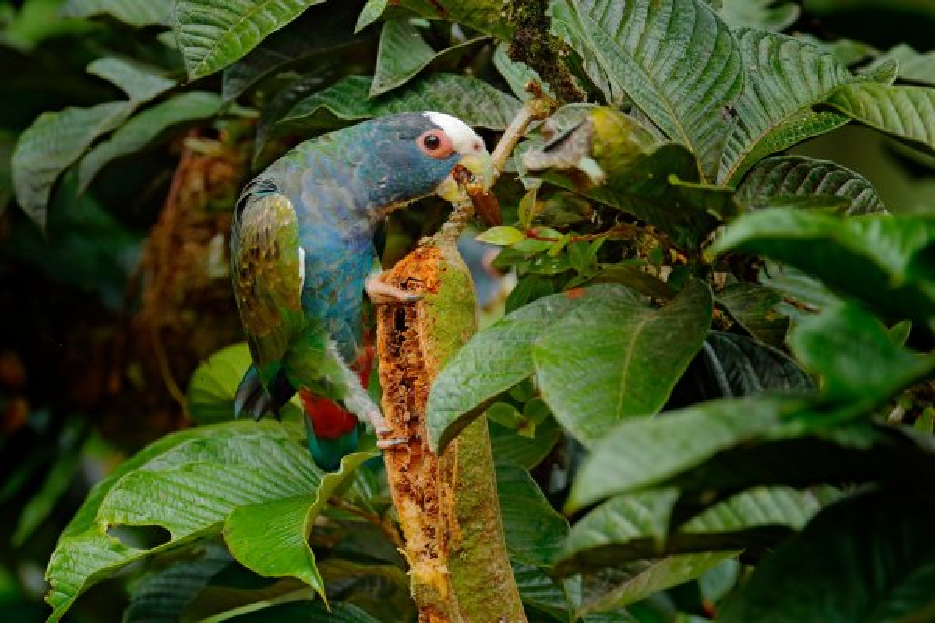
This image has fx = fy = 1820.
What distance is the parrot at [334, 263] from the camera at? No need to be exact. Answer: 113 centimeters or so.
